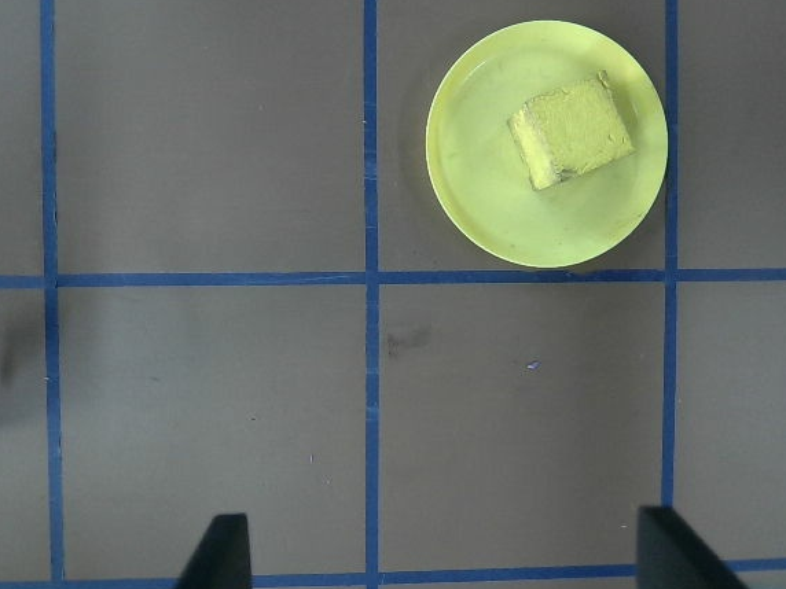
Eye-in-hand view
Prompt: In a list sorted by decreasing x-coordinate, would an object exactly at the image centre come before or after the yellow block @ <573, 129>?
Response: after

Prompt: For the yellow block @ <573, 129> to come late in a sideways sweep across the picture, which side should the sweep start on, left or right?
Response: left

